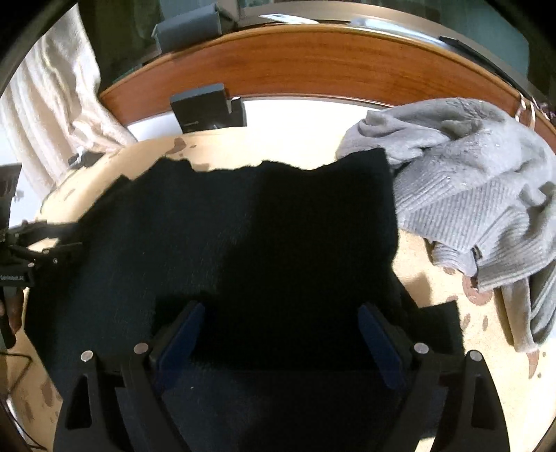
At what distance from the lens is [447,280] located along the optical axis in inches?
5.09

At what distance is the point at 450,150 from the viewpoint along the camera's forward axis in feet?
0.35

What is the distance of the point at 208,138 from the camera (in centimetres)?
29.0

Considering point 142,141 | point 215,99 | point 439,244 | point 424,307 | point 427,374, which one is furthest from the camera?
point 142,141

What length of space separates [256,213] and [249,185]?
34 millimetres

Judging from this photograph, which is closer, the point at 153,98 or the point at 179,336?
the point at 179,336

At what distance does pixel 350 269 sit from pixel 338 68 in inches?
10.00

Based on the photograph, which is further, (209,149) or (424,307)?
(209,149)

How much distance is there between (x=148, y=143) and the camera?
13.17 inches

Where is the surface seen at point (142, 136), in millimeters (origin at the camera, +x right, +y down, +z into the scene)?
(-318, -247, 368)

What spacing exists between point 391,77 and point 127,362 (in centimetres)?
35.1

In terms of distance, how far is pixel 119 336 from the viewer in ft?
0.33

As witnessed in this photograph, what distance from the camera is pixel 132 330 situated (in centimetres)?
10.4

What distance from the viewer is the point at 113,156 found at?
0.34 m

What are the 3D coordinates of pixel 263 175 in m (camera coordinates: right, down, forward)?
(-0.015, -0.059, 0.178)

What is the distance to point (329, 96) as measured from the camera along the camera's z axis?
0.784ft

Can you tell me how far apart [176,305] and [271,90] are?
0.971ft

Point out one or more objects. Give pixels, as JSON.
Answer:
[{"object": "pale cream curtain", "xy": [58, 104]}, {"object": "crumpled grey ribbed knit garment", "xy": [469, 195]}]
